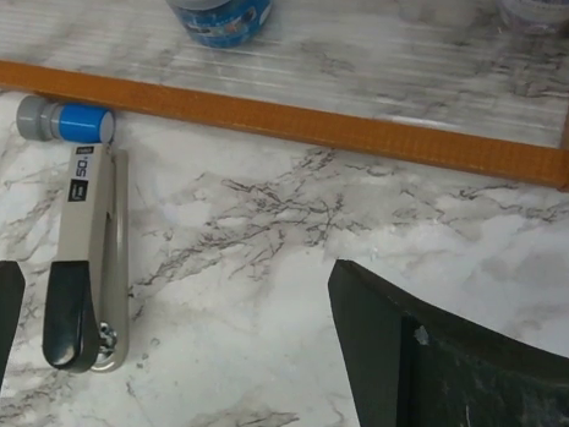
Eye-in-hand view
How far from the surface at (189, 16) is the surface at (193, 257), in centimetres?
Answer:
~15.3 cm
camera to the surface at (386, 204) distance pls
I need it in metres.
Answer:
Around 0.341 m.
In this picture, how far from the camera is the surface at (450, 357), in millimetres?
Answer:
That's 86 mm.
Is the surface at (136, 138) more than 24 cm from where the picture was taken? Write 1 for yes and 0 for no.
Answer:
1
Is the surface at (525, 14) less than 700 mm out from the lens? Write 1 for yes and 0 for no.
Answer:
1
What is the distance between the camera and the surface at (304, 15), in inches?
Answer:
Maybe 14.2 in.
